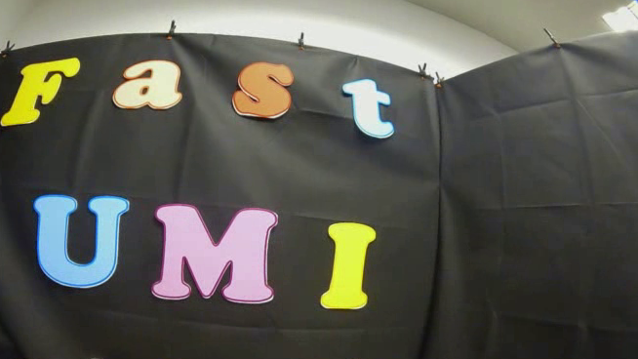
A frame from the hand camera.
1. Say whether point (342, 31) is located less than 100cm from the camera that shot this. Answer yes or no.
No
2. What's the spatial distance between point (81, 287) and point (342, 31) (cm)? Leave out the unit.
187
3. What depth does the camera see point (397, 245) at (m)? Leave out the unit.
1.06
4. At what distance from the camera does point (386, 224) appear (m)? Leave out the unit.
1.07
